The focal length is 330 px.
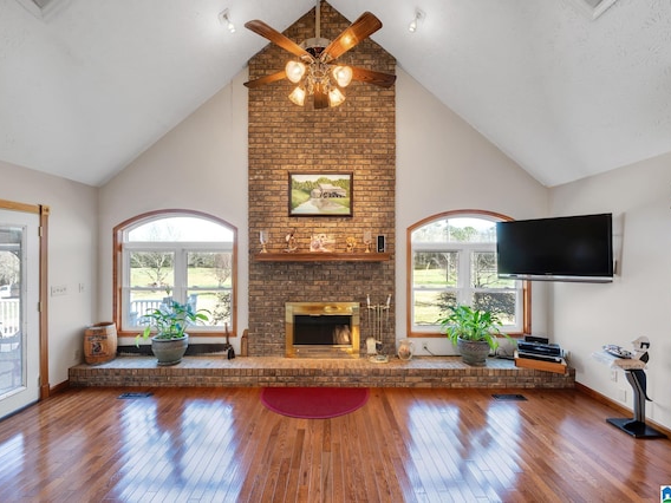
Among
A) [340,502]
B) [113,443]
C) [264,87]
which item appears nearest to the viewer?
[340,502]

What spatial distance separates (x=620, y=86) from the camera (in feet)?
8.93

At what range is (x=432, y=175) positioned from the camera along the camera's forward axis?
451 cm

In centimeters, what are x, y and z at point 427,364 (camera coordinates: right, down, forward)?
(115, 142, 415)

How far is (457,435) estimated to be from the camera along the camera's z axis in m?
2.92

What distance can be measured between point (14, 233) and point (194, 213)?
183cm

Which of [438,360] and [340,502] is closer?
[340,502]

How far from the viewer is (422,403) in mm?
3569

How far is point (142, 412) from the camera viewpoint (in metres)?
3.28

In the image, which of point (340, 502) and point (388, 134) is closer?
point (340, 502)

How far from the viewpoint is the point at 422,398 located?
3693 mm

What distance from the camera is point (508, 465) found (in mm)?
2498

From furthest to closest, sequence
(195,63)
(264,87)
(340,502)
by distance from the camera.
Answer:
(264,87) → (195,63) → (340,502)

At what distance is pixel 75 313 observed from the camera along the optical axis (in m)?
4.02

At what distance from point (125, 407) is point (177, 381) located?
2.06 feet

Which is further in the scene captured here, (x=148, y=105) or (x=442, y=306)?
(x=442, y=306)

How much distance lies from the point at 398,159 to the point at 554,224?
2017 millimetres

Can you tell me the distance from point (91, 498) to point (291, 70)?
3.24 metres

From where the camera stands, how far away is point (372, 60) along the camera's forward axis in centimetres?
447

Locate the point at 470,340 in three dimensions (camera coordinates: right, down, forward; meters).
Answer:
(1.68, 1.11, 4.10)

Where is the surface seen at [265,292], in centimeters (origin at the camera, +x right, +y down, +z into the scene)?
(-97, 56, 444)

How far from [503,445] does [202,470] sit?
2417 millimetres

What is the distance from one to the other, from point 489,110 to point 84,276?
18.1ft
